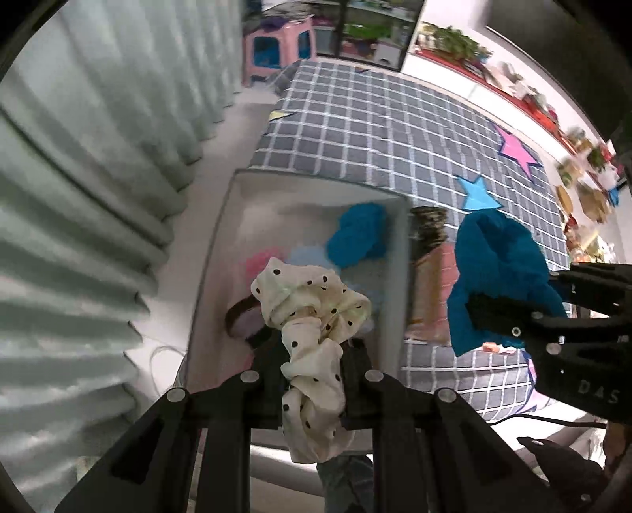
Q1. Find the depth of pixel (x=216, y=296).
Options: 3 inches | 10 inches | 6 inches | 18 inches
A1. 10 inches

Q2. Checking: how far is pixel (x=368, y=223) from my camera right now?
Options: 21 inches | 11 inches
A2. 11 inches

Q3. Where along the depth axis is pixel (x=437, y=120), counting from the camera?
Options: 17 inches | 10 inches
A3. 17 inches

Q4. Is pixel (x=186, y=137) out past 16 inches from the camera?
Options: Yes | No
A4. Yes

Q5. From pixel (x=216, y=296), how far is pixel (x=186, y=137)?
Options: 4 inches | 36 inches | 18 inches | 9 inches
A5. 36 inches

